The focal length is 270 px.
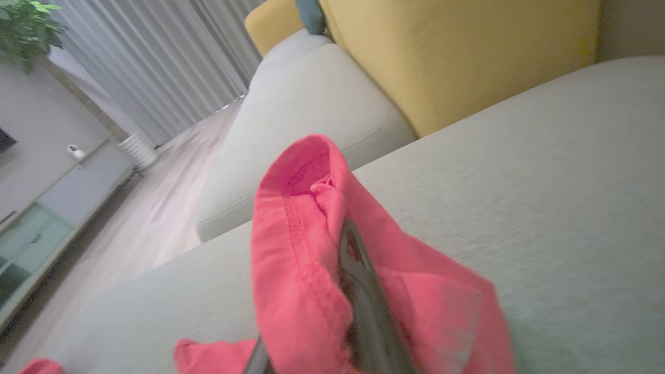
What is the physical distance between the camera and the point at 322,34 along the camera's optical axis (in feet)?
5.758

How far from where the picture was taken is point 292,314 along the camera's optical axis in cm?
6.5

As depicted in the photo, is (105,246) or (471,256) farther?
(105,246)

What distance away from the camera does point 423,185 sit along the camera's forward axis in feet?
1.004

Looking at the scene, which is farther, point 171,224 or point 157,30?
point 157,30

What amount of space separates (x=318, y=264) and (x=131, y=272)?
171.9 centimetres

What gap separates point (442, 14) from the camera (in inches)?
15.54

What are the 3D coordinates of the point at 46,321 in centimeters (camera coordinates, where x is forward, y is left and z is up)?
(144.9, 168.2, -78.6)

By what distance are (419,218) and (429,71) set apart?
28.9 centimetres

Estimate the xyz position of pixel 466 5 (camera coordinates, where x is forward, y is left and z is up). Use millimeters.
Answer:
(388, -185, 250)

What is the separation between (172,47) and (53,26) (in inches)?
42.01

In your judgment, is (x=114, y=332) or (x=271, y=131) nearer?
(x=114, y=332)

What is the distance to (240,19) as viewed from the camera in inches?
123.81

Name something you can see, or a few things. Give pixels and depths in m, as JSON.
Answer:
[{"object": "red cloth", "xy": [301, 250], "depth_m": 0.086}]

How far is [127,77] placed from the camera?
3304 mm

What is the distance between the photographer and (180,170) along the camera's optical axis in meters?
2.343

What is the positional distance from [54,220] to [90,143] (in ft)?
4.175

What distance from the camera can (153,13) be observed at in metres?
3.003
